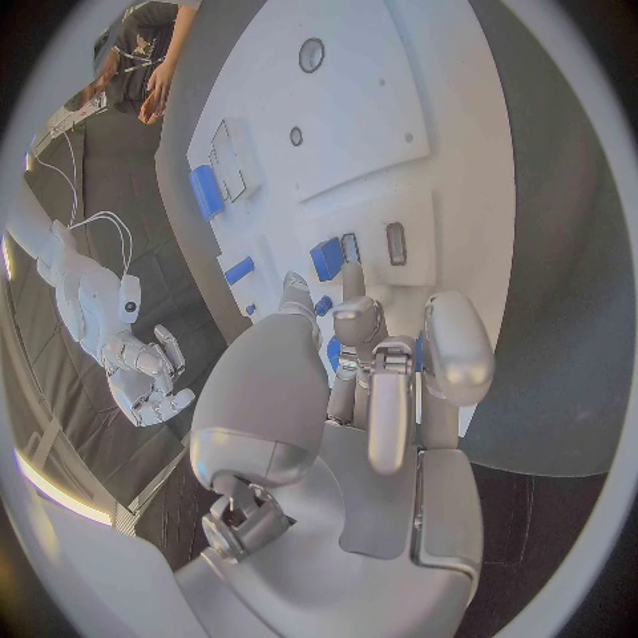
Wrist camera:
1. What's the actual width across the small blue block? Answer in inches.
1.0 in
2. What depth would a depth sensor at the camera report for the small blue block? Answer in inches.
5.1 in
